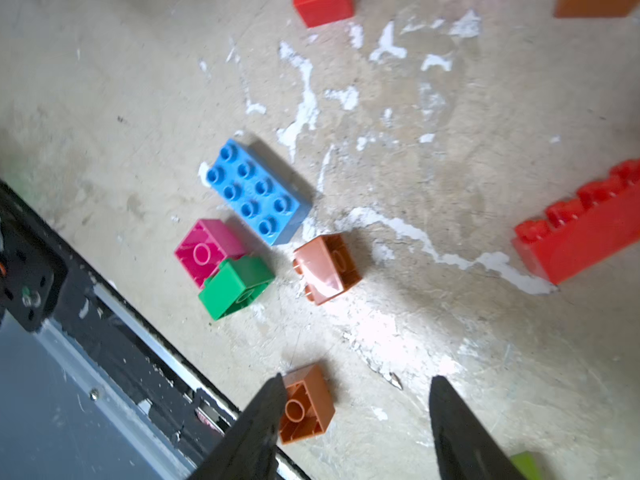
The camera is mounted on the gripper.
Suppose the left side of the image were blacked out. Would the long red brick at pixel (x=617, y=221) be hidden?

No

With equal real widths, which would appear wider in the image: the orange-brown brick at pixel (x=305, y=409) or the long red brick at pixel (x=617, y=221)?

The long red brick

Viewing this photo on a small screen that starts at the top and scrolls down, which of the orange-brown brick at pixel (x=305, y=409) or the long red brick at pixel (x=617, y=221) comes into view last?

The orange-brown brick

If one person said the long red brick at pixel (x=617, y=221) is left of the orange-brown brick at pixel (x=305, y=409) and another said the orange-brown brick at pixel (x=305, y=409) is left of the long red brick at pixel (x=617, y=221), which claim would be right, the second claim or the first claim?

The second claim

